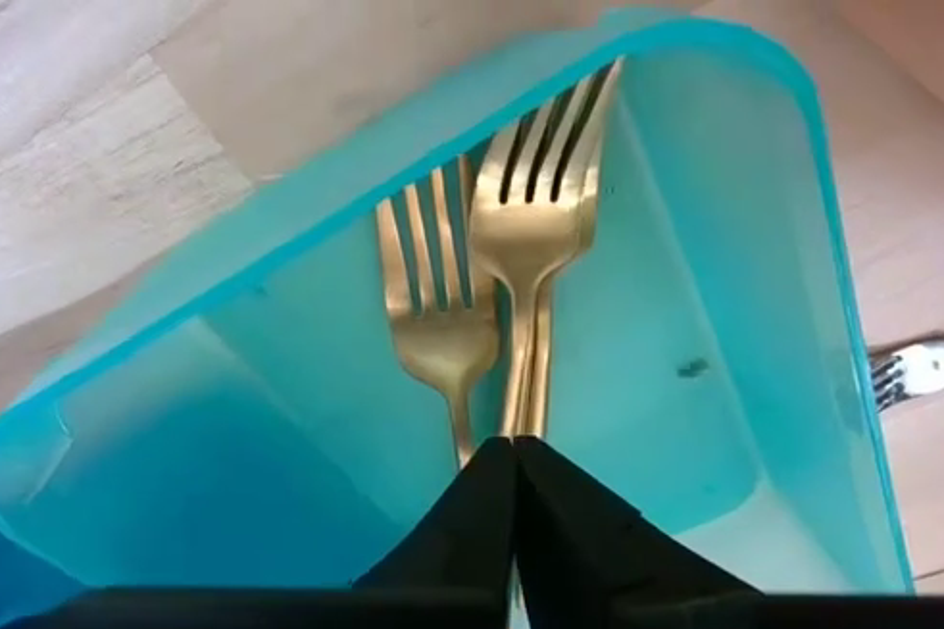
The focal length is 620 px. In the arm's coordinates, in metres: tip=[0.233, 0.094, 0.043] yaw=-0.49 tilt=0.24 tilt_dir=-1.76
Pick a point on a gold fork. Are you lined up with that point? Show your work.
Gold fork: at (447, 329)
Going straight down, the gripper lands at: (479, 327)
Error right in the image ≈ -0.007 m
Error up in the image ≈ -0.002 m
Image right, in the arm's axes = (cos(yaw), sin(yaw)) = (cos(-0.49), sin(-0.49)) = (0.882, -0.471)
Image up, in the arm's axes = (-sin(yaw), cos(yaw)) = (0.471, 0.882)
Move = error right × image right + error up × image up = -0.007 × (0.882, -0.471) + (-0.002) × (0.471, 0.882) = (-0.007, 0.002) m
Target = tip + move = (0.233, 0.094) + (-0.007, 0.002) = (0.226, 0.096) m
Distance to move = √((-0.007)² + 0.002²) = 0.007 m
Lined up (within 0.02 m)? 0.007 < 0.02, so yes
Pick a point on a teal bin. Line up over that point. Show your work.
Teal bin: at (220, 452)
Going straight down, the gripper lands at: (479, 327)
Error right in the image ≈ -0.065 m
Error up in the image ≈ -0.030 m
Image right, in the arm's axes = (cos(yaw), sin(yaw)) = (cos(-0.49), sin(-0.49)) = (0.882, -0.471)
Image up, in the arm's axes = (-sin(yaw), cos(yaw)) = (0.471, 0.882)
Move = error right × image right + error up × image up = -0.065 × (0.882, -0.471) + (-0.030) × (0.471, 0.882) = (-0.071, 0.004) m
Target = tip + move = (0.233, 0.094) + (-0.071, 0.004) = (0.162, 0.098) m
Distance to move = √((-0.071)² + 0.004²) = 0.071 m
Lined up to begin with (within 0.02 m)? 0.071 ≥ 0.02, so no
